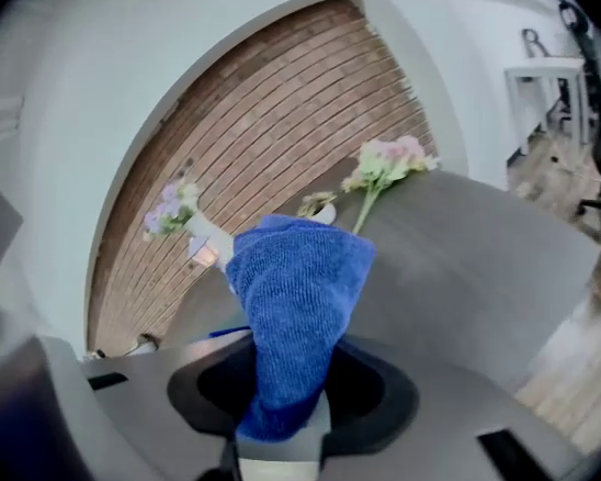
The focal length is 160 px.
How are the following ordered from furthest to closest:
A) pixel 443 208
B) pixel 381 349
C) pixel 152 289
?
pixel 152 289, pixel 443 208, pixel 381 349

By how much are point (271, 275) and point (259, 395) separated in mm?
67

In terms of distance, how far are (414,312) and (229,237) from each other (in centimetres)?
54.4

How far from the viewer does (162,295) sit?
3.073ft

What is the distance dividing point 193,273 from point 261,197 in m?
0.637

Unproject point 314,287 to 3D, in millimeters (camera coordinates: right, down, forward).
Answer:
(7, 23, 79)

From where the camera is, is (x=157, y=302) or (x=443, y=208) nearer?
(x=443, y=208)

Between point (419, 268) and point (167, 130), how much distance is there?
38.39 inches

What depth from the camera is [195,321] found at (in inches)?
18.91

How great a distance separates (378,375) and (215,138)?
83.7 cm

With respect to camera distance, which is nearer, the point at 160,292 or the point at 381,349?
the point at 381,349

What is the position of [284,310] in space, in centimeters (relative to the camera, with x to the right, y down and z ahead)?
(-0.8, 3.3, 7.5)

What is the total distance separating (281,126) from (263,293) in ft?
2.426

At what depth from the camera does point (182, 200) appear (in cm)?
41.4

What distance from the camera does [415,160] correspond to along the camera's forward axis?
290 millimetres

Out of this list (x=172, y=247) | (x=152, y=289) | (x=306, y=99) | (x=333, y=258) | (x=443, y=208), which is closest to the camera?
(x=333, y=258)

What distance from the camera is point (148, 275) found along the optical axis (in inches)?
33.39

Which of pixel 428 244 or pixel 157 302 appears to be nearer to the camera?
pixel 428 244

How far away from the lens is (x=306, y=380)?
0.210 feet

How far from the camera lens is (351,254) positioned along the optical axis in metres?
0.091

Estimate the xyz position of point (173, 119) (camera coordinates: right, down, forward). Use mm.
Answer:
(-543, -543, 527)

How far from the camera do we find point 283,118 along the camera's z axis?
0.605m

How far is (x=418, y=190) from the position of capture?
26.4 centimetres
